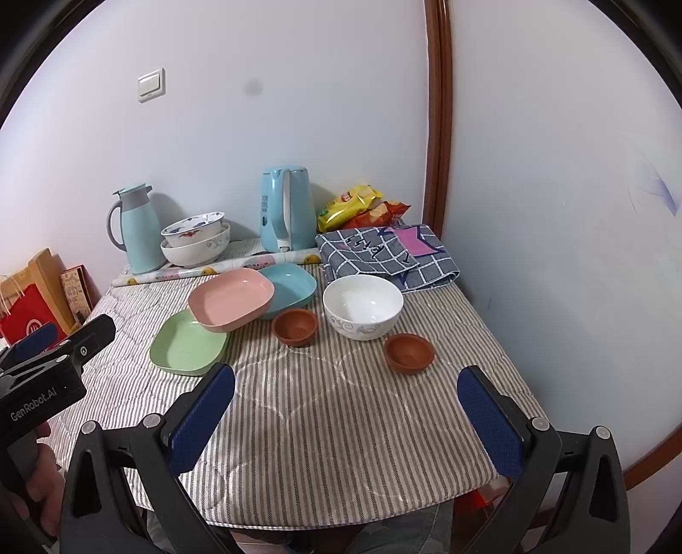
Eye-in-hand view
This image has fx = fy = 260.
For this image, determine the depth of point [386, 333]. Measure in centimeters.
38.9 cm or so.
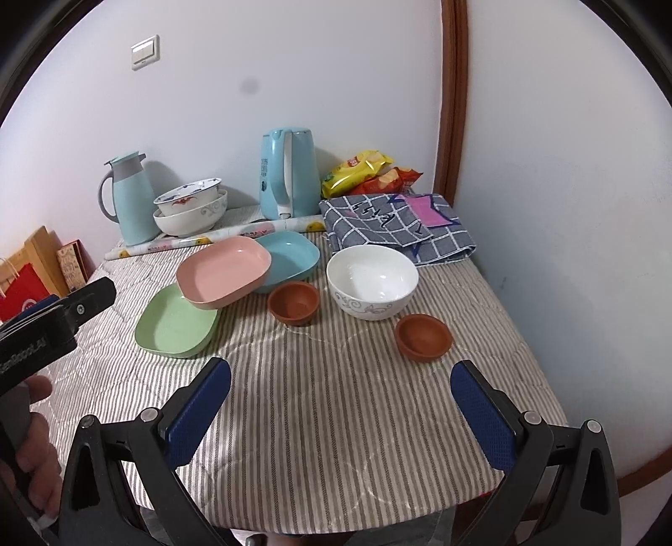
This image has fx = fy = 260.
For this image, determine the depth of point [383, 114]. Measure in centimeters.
56.0 cm or so.
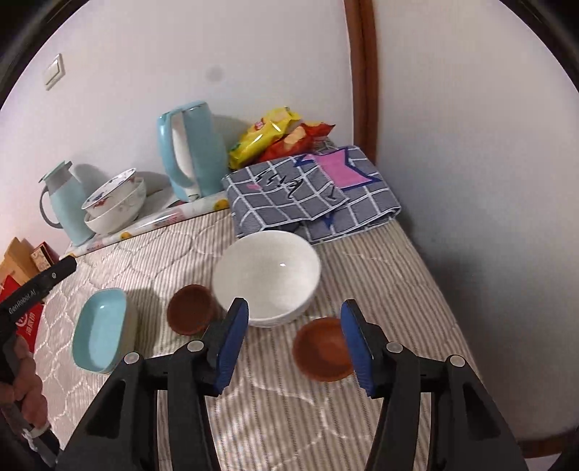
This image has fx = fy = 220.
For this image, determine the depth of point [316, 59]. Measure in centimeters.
40.3 cm or so.
